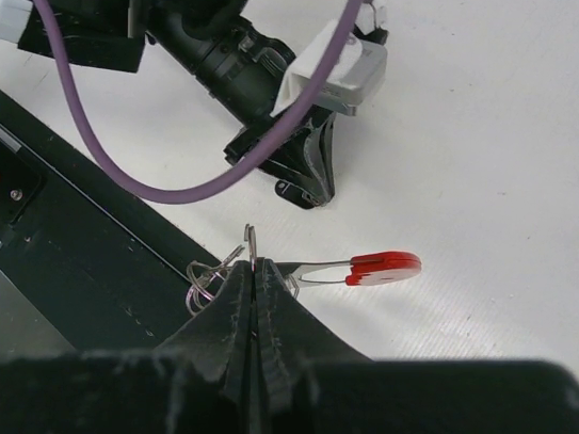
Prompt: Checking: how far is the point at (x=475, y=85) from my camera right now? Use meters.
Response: 0.437 meters

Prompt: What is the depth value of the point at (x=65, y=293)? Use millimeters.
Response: 482 millimeters

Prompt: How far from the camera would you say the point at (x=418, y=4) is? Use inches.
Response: 18.3 inches

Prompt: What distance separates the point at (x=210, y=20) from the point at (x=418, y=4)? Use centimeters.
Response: 26.5 centimeters

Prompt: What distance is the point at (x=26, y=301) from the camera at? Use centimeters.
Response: 49.2 centimeters

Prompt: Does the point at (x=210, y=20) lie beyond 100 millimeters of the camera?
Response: yes

